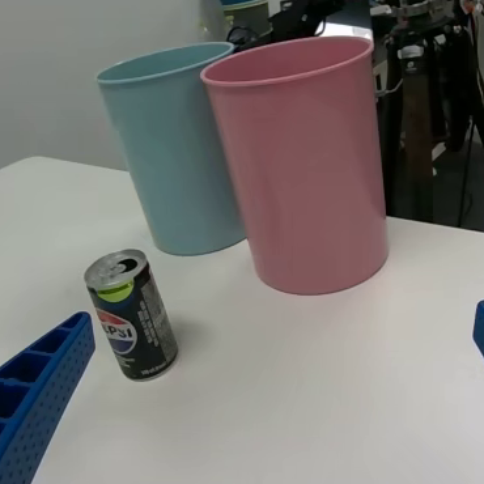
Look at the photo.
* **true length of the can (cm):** 11.3
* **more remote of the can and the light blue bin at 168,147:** light blue bin
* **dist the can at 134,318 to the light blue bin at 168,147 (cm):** 20.3
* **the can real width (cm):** 5.2
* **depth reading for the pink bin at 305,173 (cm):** 45.1
